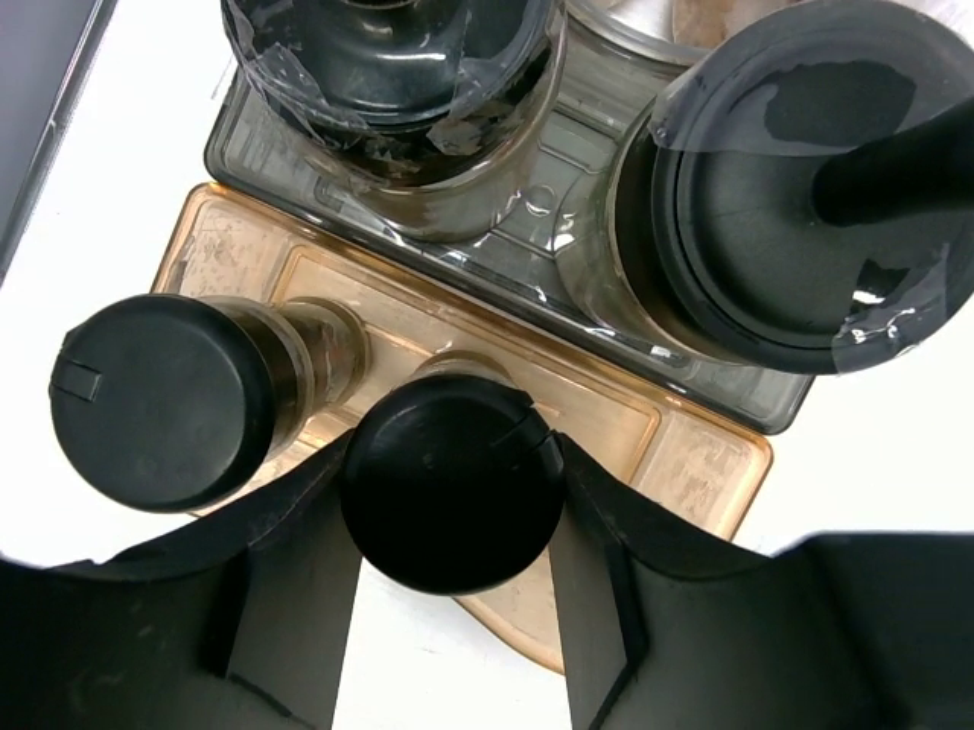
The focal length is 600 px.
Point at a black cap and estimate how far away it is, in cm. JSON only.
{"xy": [160, 387], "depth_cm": 10.5}
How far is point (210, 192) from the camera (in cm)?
14.3
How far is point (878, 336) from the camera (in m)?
0.10
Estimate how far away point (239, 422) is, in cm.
10.5
